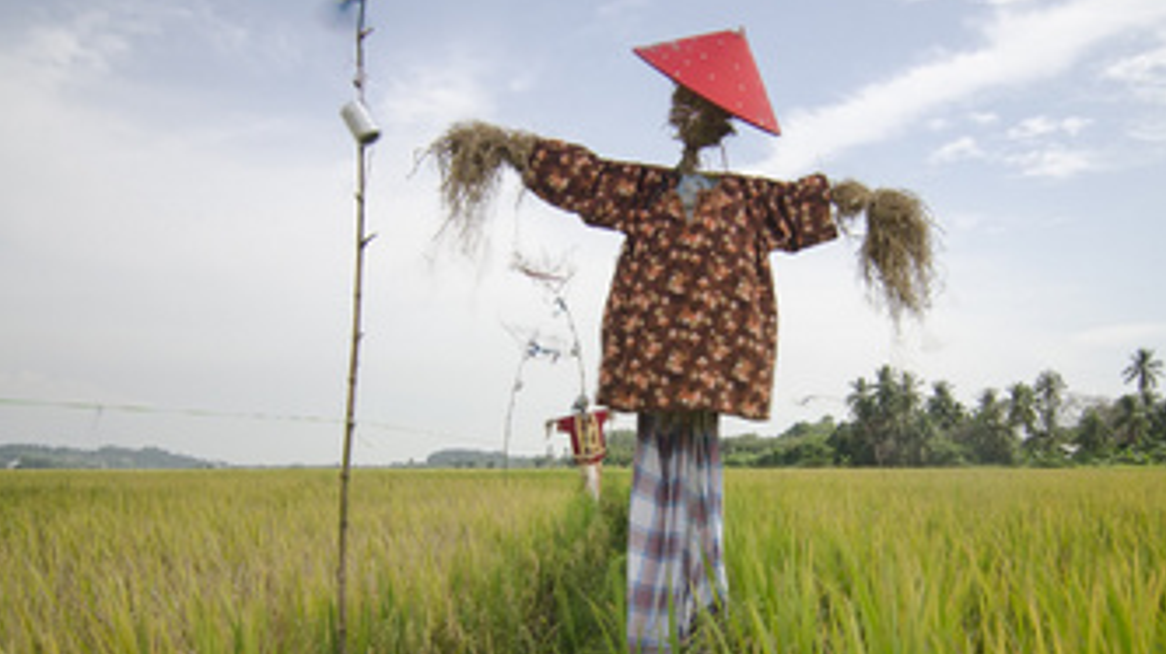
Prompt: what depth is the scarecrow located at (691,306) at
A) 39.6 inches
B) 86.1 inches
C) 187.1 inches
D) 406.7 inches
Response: B

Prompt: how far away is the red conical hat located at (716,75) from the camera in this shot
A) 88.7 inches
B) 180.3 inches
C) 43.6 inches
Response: A

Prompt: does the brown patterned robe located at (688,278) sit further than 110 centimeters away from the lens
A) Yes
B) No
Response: A

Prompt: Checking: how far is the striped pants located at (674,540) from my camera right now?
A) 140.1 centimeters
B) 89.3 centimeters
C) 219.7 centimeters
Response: C

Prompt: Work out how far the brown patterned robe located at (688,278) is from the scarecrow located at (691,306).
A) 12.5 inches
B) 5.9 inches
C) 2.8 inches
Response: C

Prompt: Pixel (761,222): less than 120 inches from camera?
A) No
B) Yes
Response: B

